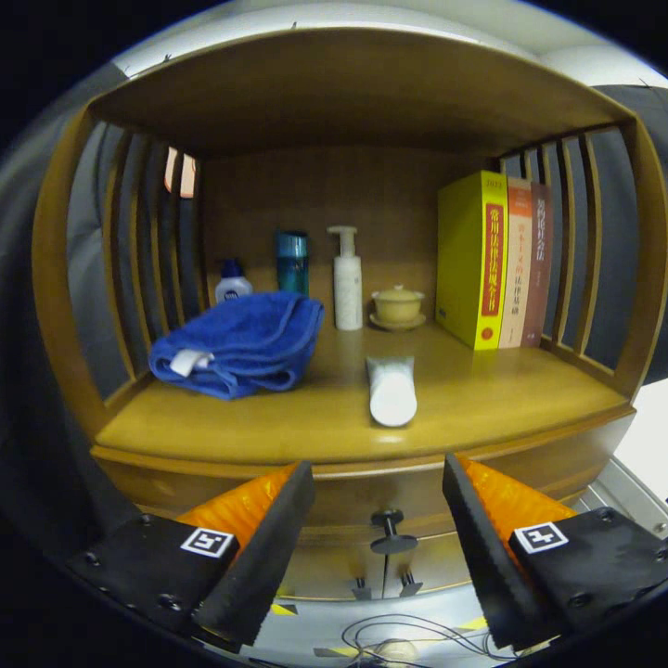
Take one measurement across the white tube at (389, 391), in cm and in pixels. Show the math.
True size: about 3.9 cm
Opposite edges: (369, 393), (414, 390)
Apparent size = sqrt((414 - 369)^2 + (393 - 390)^2) = 45 px
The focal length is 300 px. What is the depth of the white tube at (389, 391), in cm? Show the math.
Depth = focal length * true size / apparent size = 300 * 3.9 / 45 = 26.0 cm
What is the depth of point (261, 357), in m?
0.273
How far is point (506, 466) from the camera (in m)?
0.213
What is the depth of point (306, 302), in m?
0.367
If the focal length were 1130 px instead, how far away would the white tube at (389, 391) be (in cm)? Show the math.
Depth = focal length * true size / apparent size = 1130 * 3.9 / 45 = 97.9 cm
